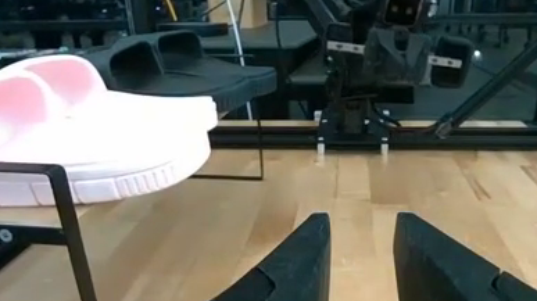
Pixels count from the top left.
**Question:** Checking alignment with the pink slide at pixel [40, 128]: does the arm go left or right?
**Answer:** left

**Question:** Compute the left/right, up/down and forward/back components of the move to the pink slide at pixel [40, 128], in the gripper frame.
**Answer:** left 212 mm, then down 35 mm, then forward 207 mm

